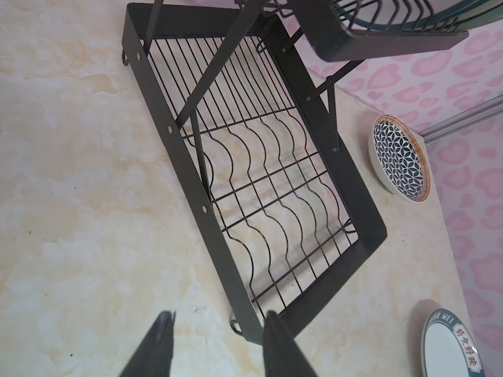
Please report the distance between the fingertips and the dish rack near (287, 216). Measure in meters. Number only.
0.319

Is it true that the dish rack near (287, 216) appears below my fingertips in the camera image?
no

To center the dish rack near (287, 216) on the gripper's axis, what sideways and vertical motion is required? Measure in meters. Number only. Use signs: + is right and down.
0.113, 0.132

